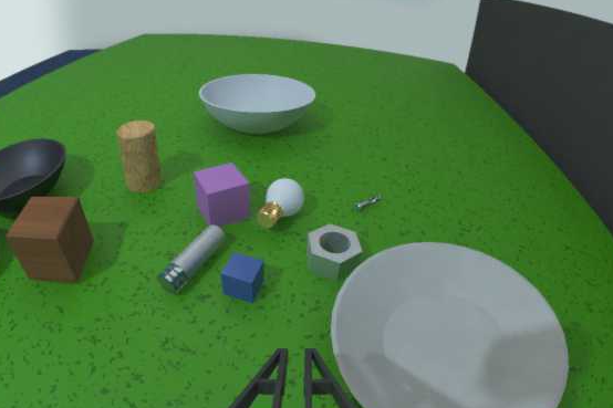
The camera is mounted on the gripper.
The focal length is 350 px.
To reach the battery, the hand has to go left.
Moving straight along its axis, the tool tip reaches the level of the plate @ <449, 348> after 2.5 inches.
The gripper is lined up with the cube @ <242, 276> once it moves 1.5 inches to the left and 0.0 inches up.
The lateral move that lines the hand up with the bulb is 0.8 inches to the left.
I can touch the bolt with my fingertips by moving 2.4 inches to the right, 1.3 inches up and 8.1 inches forward.
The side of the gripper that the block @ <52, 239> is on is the left.
